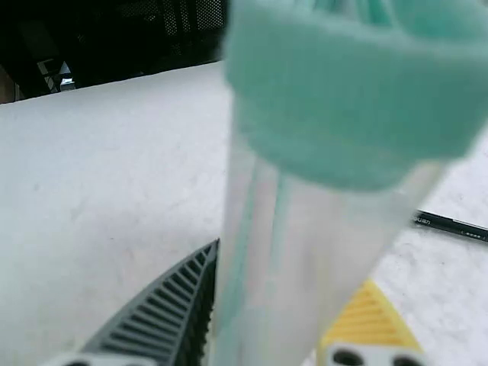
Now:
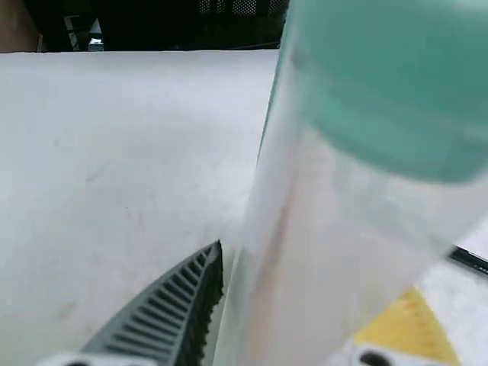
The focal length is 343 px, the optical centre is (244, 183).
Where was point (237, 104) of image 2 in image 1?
[208, 117]
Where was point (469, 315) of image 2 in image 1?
[460, 282]
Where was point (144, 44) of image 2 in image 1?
[114, 76]
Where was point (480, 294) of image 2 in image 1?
[468, 260]
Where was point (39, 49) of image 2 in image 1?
[17, 98]
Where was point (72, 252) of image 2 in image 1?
[64, 287]
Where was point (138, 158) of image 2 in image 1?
[117, 186]
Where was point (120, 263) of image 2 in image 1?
[112, 290]
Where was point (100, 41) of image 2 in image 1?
[71, 80]
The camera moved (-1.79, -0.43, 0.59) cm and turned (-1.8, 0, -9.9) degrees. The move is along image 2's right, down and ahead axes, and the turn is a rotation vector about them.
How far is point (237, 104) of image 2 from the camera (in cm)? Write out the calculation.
In image 1: (208, 117)
Lens distortion: small
Without the rotation = (208, 117) rotated by (1.8, 0, 9.9) degrees = (221, 101)
Disparity in x = 221 − 237 = -16 px
Pixels from centre = 221 − 244 = -23 px
Depth = (focal length × move right − pixels from centre × move ahead) / disparity = (343 × (-1.79) − (-23) × 0.59) / (-16) = (-613.97 − (-13.57)) / (-16) = -600.4 / (-16) = 37.5 cm
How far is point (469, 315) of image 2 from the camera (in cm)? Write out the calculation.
In image 1: (460, 282)
Lens distortion: small
Without the rotation = (460, 282) rotated by (1.8, 0, 9.9) degrees = (439, 306)
Disparity in x = 439 − 469 = -30 px
Pixels from centre = 439 − 244 = 195 px
Depth = (focal length × move right − pixels from centre × move ahead) / disparity = (343 × (-1.79) − 195 × 0.59) / (-30) = (-613.97 − 115.05) / (-30) = -729.02 / (-30) = 24.3 cm
